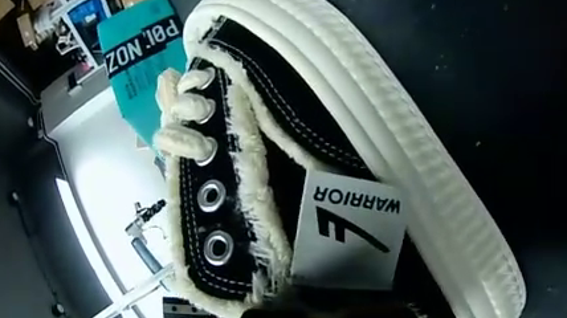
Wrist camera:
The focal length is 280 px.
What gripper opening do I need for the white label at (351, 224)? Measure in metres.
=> 0.035 m
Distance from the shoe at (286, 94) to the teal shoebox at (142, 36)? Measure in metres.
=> 0.428 m
